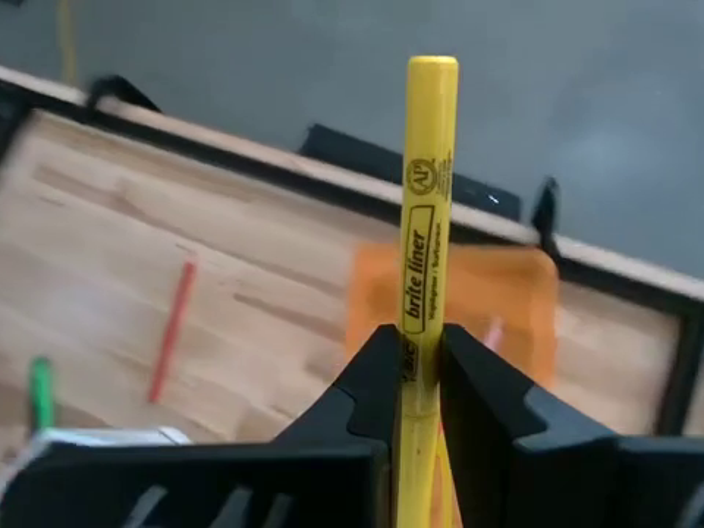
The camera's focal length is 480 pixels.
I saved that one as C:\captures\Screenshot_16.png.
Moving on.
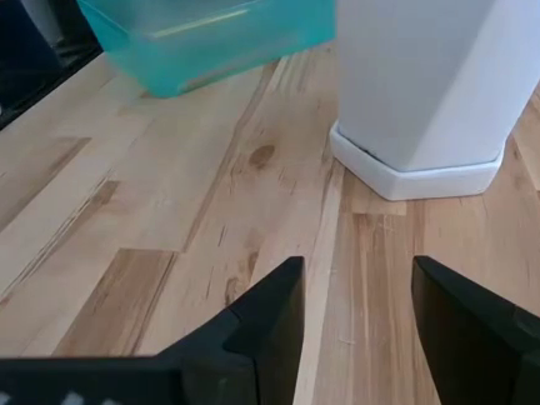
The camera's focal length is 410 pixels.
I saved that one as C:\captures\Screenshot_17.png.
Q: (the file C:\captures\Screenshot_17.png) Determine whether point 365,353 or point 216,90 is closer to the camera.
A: point 365,353
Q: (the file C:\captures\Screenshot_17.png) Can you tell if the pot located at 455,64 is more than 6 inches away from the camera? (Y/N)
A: Y
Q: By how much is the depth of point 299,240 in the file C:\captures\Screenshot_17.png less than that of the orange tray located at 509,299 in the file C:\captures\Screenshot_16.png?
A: 9.0 inches
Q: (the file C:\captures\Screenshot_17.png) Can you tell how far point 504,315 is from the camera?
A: 2.6 inches
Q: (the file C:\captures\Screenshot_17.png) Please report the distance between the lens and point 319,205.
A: 10.7 inches
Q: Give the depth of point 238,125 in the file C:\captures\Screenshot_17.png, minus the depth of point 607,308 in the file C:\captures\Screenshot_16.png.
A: -3.8 inches
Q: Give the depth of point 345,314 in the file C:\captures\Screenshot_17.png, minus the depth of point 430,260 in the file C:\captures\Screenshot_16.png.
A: 4.5 inches
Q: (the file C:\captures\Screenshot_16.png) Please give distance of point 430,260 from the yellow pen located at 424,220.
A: 0.3 inches
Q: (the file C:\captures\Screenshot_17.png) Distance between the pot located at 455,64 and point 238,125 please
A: 8.2 inches
